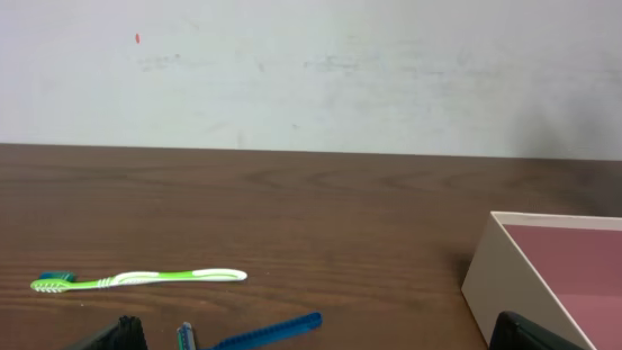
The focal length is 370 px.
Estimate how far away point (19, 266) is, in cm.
34.9
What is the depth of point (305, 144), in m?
0.620
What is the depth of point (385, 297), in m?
0.343
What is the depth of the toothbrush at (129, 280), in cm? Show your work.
Physical span ~ 19.2 cm
Opposite edges: (31, 282), (245, 278)
Span in the image = sqrt((245 - 31)**2 + (282 - 278)**2) = 214 px
Depth = focal length * physical span / span in the image = 370 * 19.2 / 214 = 33.2 cm
